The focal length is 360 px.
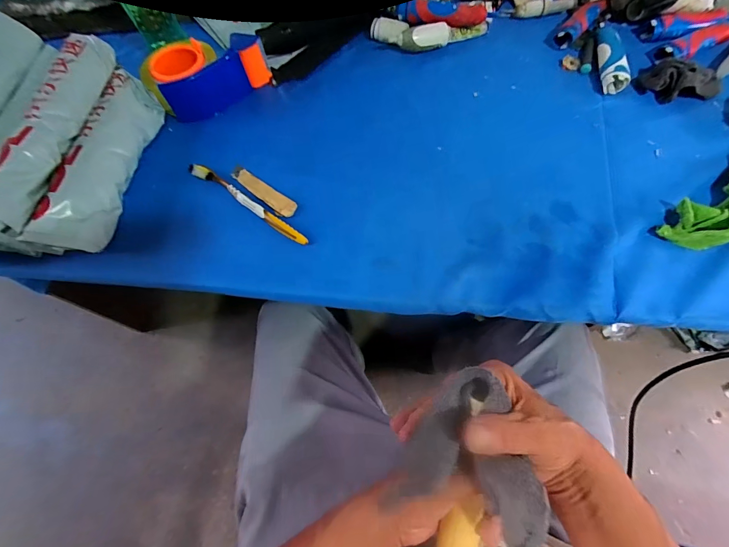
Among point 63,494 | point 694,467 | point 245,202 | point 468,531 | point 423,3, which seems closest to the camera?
point 468,531

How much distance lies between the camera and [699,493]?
81.2 centimetres

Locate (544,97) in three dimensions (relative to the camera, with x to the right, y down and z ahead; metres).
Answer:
(0.254, -0.248, 0.499)

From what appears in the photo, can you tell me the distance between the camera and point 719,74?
19.11 inches

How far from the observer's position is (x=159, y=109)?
0.502 m

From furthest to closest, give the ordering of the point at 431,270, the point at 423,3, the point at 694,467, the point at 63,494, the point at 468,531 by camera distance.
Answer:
the point at 63,494 → the point at 694,467 → the point at 423,3 → the point at 431,270 → the point at 468,531

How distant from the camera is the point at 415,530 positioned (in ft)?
0.889

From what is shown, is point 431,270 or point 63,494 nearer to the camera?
point 431,270

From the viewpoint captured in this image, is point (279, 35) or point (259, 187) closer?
point (259, 187)

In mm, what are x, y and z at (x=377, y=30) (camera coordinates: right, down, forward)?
(20, -370, 543)

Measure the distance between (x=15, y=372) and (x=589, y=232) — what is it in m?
1.432

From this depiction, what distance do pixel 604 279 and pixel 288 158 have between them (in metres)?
0.404

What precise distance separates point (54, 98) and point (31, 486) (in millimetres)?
1017

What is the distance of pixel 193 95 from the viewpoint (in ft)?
1.604

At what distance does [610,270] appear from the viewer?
38.3cm

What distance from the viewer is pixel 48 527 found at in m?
0.889

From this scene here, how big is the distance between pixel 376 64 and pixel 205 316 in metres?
0.842

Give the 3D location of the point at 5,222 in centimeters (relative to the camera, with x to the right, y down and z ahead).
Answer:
(-36.2, -5.1, 36.7)

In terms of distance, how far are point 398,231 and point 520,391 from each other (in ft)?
0.721

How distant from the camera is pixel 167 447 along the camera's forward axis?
999 mm

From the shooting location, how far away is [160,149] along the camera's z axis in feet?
1.574

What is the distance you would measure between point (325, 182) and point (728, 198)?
471 millimetres
